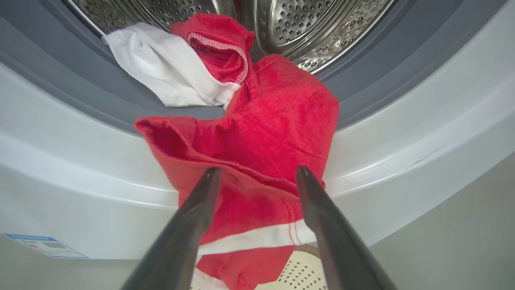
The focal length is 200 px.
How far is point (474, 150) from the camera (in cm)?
19.2
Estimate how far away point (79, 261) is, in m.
0.371
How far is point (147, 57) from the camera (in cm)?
18.3
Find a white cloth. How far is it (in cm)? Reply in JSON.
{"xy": [156, 56], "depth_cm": 18.8}
